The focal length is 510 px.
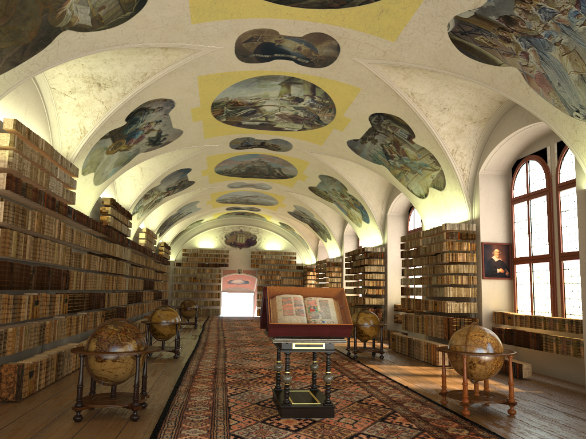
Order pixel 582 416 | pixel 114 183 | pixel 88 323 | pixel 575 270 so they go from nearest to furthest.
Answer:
pixel 582 416, pixel 575 270, pixel 88 323, pixel 114 183

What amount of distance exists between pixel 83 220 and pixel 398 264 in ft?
43.0

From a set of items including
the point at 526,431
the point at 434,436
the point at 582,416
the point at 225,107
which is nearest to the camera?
the point at 434,436

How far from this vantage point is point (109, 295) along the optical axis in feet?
54.8

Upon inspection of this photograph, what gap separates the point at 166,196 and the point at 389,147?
39.8 feet

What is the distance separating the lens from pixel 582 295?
9859 millimetres

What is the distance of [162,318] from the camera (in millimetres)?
13946

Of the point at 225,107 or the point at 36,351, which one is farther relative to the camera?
the point at 225,107

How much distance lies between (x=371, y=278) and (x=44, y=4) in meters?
16.3

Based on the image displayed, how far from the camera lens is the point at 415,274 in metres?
16.0

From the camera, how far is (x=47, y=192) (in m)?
10.9

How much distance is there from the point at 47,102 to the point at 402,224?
14.7m

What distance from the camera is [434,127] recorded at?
13424 mm

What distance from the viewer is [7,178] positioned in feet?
28.4

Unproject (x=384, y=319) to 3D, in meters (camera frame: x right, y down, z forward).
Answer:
(3.90, 3.85, 21.66)

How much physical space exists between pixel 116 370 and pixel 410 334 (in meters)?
15.8

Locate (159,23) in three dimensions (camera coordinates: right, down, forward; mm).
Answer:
(-2575, -3983, 9777)

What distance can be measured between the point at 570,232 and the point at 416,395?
216 inches

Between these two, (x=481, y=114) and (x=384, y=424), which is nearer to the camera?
(x=384, y=424)

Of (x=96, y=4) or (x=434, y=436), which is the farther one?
(x=96, y=4)

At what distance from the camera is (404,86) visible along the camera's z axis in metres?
12.5

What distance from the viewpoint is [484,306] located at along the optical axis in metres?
13.6

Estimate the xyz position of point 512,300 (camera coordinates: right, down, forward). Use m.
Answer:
(5.95, 1.94, 13.76)
